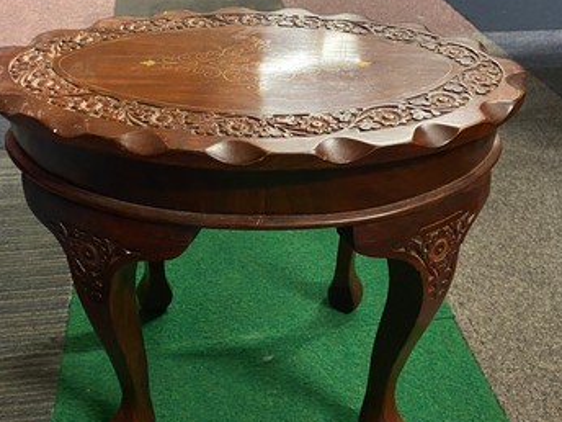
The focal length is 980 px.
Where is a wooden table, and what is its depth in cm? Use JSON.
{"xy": [255, 162], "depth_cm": 103.9}
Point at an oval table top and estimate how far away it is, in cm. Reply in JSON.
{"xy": [254, 87], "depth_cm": 114.9}
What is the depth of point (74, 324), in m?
1.416
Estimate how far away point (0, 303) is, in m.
1.449
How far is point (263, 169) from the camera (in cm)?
104.7
